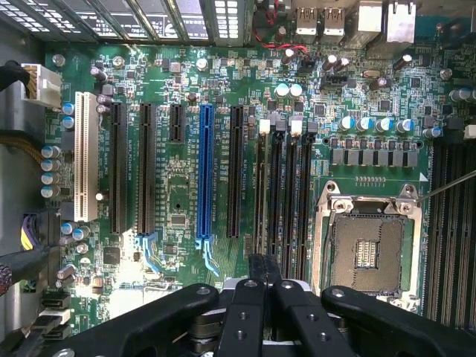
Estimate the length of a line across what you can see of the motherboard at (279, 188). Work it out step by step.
True size ≈ 26.5 cm
Edges: (48, 188), (429, 189)
Apparent size = √((429 - 48)² + (189 - 188)²) = 381 px
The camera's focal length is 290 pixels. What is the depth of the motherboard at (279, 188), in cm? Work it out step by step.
Distance from the camera = focal length × true size / apparent size = 290 × 26.5 / 381 = 20.2 cm
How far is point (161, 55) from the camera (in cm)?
20.1
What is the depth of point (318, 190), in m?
0.21
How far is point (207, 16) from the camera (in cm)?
16.3
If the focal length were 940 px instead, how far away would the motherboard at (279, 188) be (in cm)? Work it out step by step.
Distance from the camera = focal length × true size / apparent size = 940 × 26.5 / 381 = 65.4 cm
